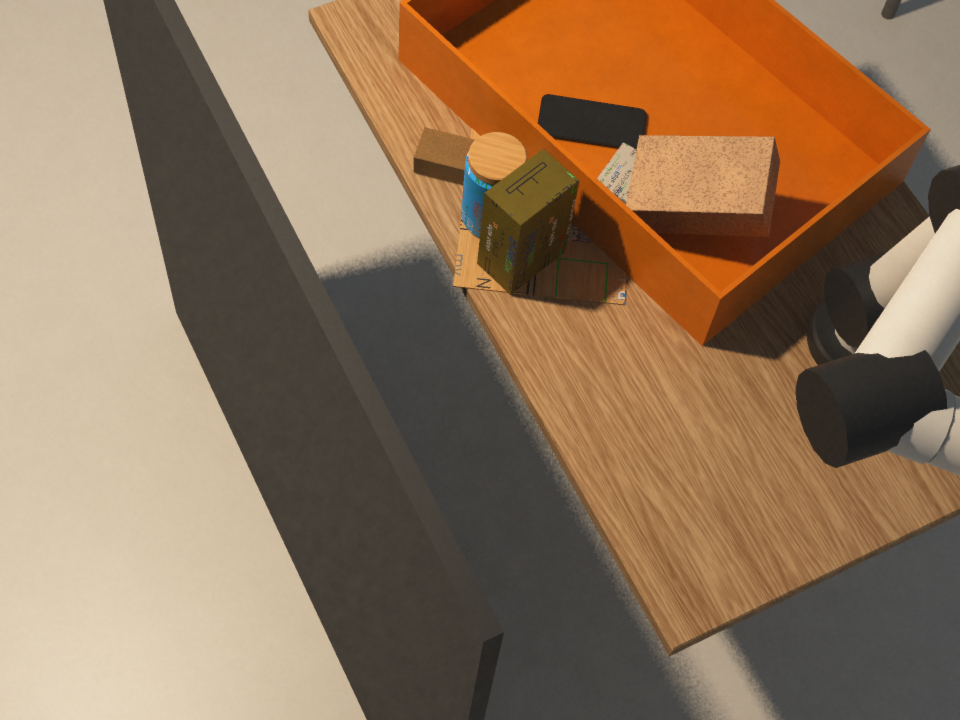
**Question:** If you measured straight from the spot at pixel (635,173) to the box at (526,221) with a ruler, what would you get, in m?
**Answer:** 0.21

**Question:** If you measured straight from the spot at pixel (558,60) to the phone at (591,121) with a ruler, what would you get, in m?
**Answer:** 0.12

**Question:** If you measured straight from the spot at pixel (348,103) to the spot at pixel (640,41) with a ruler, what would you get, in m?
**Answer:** 0.91

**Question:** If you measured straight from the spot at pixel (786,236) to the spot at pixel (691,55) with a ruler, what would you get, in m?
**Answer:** 0.32

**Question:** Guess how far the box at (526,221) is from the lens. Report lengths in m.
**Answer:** 1.85

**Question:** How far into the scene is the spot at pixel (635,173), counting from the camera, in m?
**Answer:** 1.99

